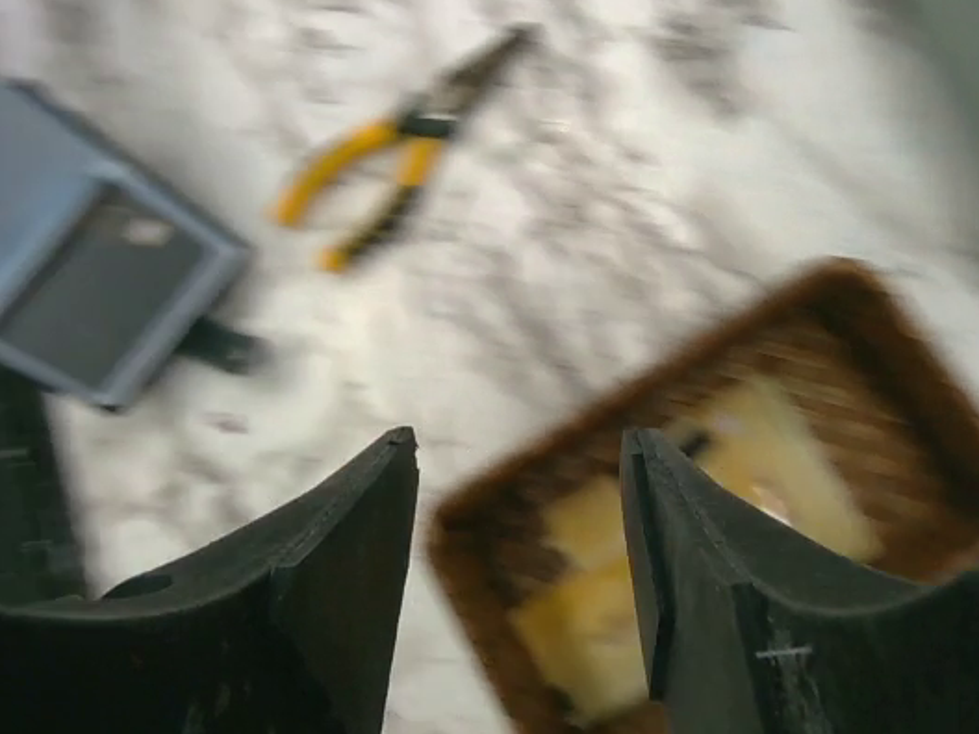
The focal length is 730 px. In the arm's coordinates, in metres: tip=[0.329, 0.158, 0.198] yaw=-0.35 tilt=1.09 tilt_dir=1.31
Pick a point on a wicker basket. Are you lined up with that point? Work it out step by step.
Wicker basket: at (946, 497)
Going straight down, the gripper lands at: (608, 484)
Error right in the image ~ 0.141 m
Error up in the image ~ -0.008 m
Image right, in the arm's axes = (cos(yaw), sin(yaw)) = (cos(-0.35), sin(-0.35)) = (0.939, -0.343)
Image up, in the arm's axes = (-sin(yaw), cos(yaw)) = (0.343, 0.939)
Move = error right * image right + error up * image up = 0.141 * (0.939, -0.343) + (-0.008) * (0.343, 0.939) = (0.130, -0.056) m
Goal = tip + move = (0.329, 0.158) + (0.130, -0.056) = (0.459, 0.102) m
Distance to move = sqrt(0.130**2 + (-0.056)**2) = 0.142 m
Lined up (within 0.02 m)? 0.142 >= 0.02, so no
